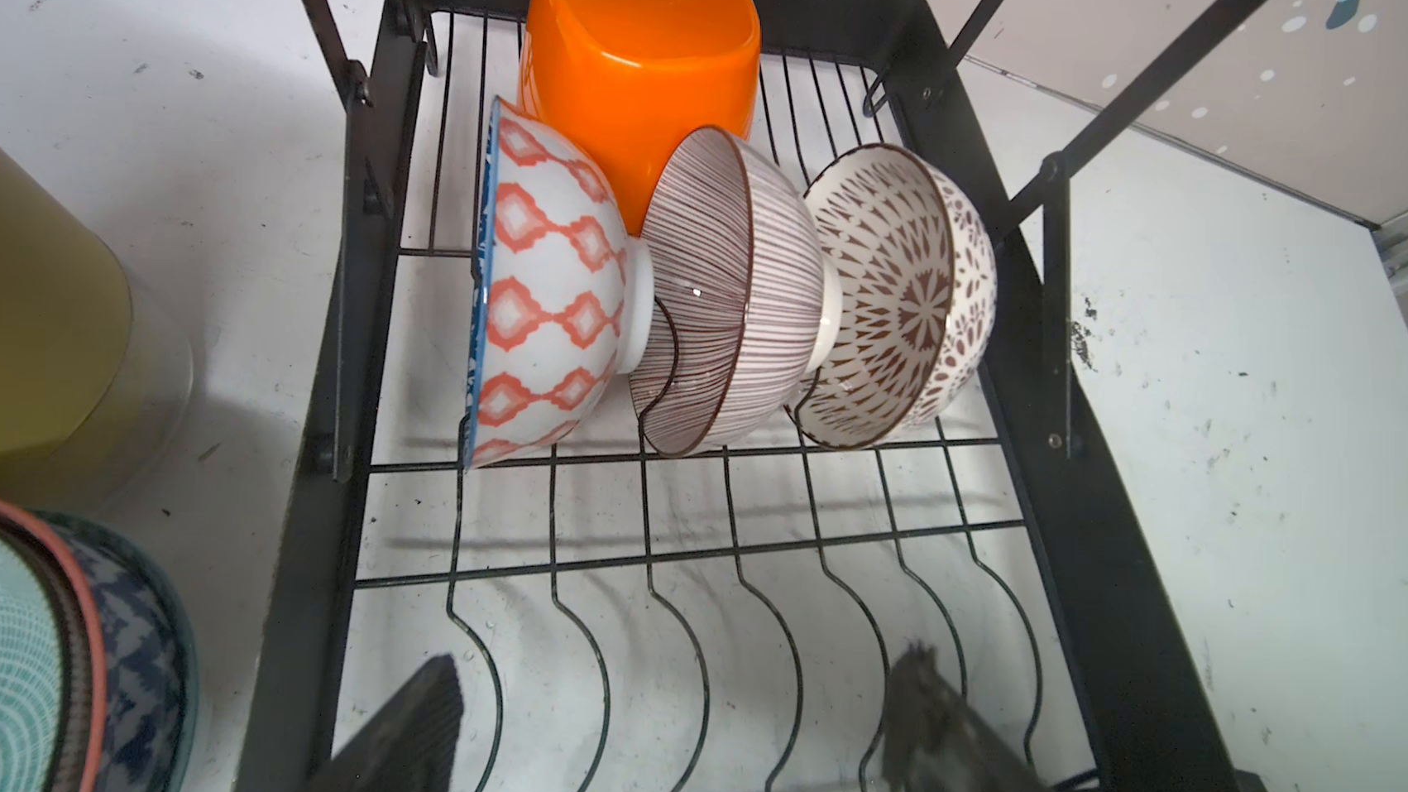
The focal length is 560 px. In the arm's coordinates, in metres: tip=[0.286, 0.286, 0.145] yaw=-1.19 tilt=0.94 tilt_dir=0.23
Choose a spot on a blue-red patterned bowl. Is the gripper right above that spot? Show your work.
Blue-red patterned bowl: pixel (553, 288)
Spot straight below the gripper: (604, 669)
Error right in the picture ≈ -0.026 m
Error up in the picture ≈ 0.088 m
Picture right, in the arm's axes = (cos(yaw), sin(yaw)) = (cos(-1.19), sin(-1.19)) = (0.372, -0.928)
Picture up, in the arm's axes = (-sin(yaw), cos(yaw)) = (0.928, 0.372)
Move = error right · picture right + error up · picture up = -0.026 · (0.372, -0.928) + 0.088 · (0.928, 0.372) = (0.072, 0.057) m
Target = tip + move = (0.286, 0.286) + (0.072, 0.057) = (0.358, 0.343) m
Length of the move = √(0.072² + 0.057²) = 0.092 m
Lined up (within 0.02 m)? 0.092 ≥ 0.02, so no
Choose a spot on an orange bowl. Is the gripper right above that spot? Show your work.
Orange bowl: pixel (644, 64)
Spot straight below the gripper: (604, 669)
Error right in the picture ≈ -0.002 m
Error up in the picture ≈ 0.191 m
Picture right, in the arm's axes = (cos(yaw), sin(yaw)) = (cos(-1.19), sin(-1.19)) = (0.372, -0.928)
Picture up, in the arm's axes = (-sin(yaw), cos(yaw)) = (0.928, 0.372)
Move = error right · picture right + error up · picture up = -0.002 · (0.372, -0.928) + 0.191 · (0.928, 0.372) = (0.177, 0.073) m
Target = tip + move = (0.286, 0.286) + (0.177, 0.073) = (0.463, 0.359) m
Length of the move = √(0.177² + 0.073²) = 0.191 m
Lined up (within 0.02 m)? 0.191 ≥ 0.02, so no
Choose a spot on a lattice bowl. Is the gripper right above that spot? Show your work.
Lattice bowl: pixel (893, 296)
Spot straight below the gripper: (604, 669)
Error right in the picture ≈ 0.097 m
Error up in the picture ≈ 0.118 m
Picture right, in the arm's axes = (cos(yaw), sin(yaw)) = (cos(-1.19), sin(-1.19)) = (0.372, -0.928)
Picture up, in the arm's axes = (-sin(yaw), cos(yaw)) = (0.928, 0.372)
Move = error right · picture right + error up · picture up = 0.097 · (0.372, -0.928) + 0.118 · (0.928, 0.372) = (0.146, -0.046) m
Target = tip + move = (0.286, 0.286) + (0.146, -0.046) = (0.432, 0.240) m
Length of the move = √(0.146² + (-0.046)²) = 0.153 m
Lined up (within 0.02 m)? 0.153 ≥ 0.02, so no
